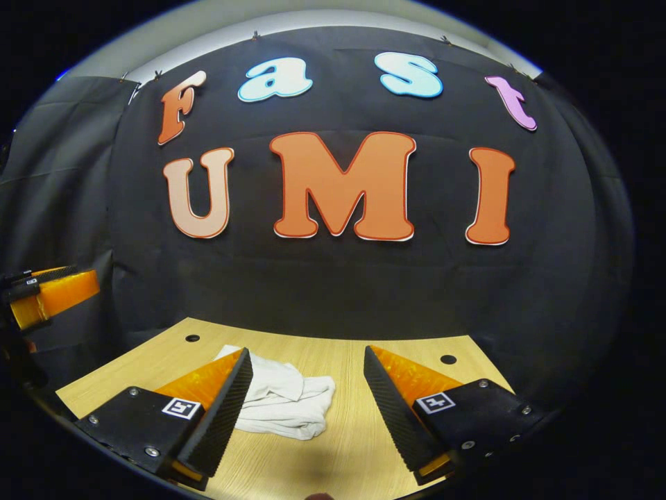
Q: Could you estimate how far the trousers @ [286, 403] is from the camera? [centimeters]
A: 35.1 cm from the camera.
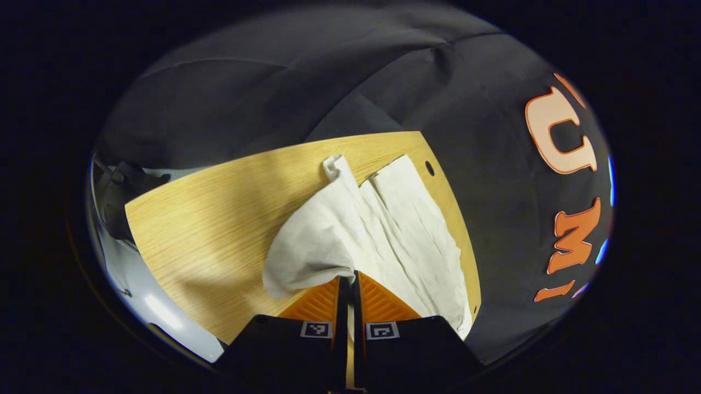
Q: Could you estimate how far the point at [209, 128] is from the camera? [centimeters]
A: 36.3 cm from the camera.
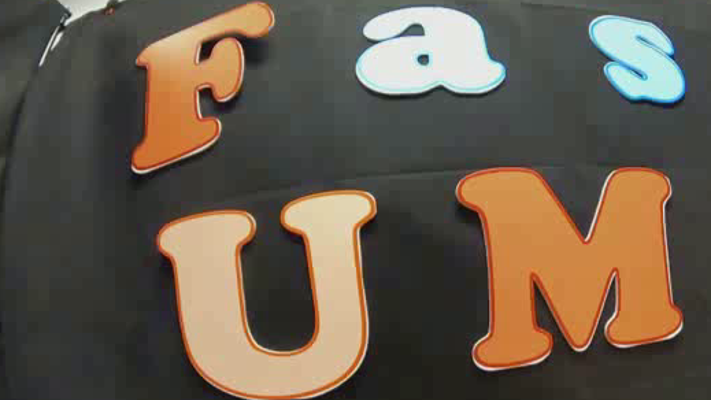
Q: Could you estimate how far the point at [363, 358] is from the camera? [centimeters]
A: 58.7 cm from the camera.
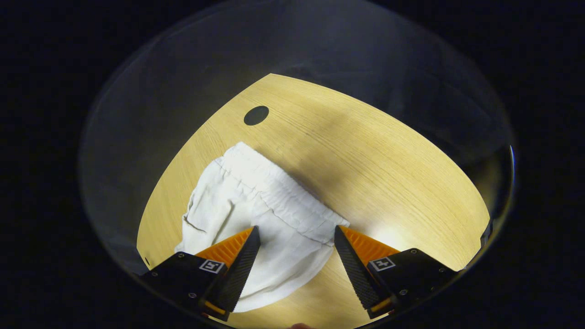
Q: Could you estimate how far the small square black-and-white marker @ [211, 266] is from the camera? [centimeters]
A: 5.9 cm from the camera.
